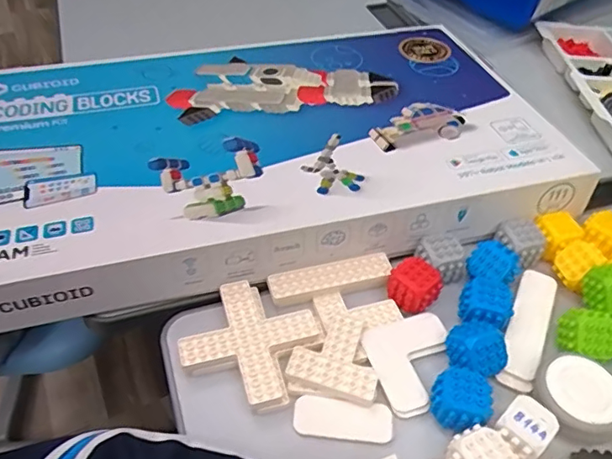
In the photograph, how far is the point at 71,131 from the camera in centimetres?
46.8

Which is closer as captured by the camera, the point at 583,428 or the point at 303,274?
the point at 583,428

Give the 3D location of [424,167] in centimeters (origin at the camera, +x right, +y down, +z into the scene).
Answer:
(10.3, -5.4, 46.8)

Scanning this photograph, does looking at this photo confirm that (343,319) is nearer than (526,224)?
Yes

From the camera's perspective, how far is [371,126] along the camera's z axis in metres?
0.507

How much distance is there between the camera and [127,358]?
93.0 centimetres

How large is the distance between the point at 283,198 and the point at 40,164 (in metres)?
0.207

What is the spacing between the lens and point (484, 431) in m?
0.339

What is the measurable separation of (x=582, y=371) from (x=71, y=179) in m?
0.413

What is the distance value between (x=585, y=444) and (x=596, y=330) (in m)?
0.080

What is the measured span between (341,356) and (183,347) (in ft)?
0.374

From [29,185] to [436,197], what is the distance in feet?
1.085

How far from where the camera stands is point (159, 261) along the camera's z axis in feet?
1.255

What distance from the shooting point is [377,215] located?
1.379 feet

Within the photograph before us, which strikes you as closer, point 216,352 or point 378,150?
point 216,352

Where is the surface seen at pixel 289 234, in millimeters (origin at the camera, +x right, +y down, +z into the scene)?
(-13, 4, 408)

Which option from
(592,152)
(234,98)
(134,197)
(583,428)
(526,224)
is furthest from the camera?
(592,152)

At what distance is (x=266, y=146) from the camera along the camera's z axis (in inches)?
18.73

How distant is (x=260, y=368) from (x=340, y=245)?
12.0 cm

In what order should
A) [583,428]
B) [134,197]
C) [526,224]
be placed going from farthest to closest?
[526,224] → [134,197] → [583,428]

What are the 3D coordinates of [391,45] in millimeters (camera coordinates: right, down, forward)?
(99, -213, 622)

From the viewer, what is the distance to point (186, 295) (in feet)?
1.363

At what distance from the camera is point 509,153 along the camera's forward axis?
1.593 ft
